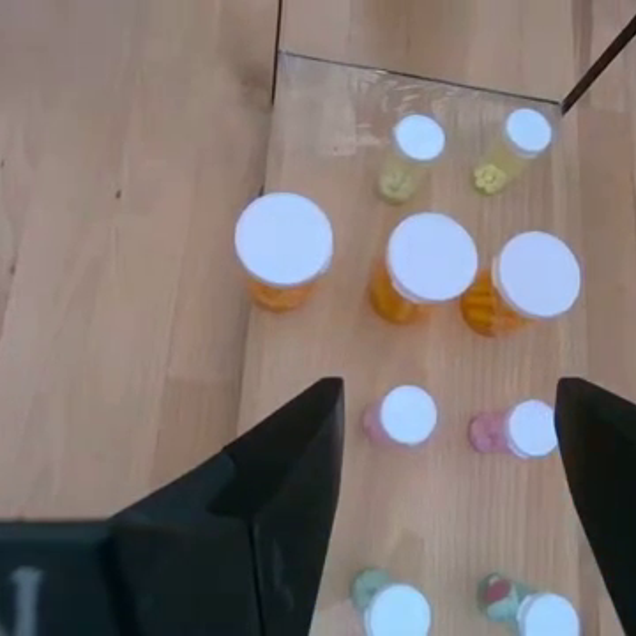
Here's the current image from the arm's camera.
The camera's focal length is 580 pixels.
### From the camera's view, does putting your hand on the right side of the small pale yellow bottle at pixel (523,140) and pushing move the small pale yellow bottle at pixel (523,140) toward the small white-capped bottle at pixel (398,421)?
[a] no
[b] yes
b

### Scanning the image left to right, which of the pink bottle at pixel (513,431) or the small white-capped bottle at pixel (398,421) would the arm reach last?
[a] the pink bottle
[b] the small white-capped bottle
a

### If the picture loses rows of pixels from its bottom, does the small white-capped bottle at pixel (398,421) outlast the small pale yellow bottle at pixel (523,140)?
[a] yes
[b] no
b

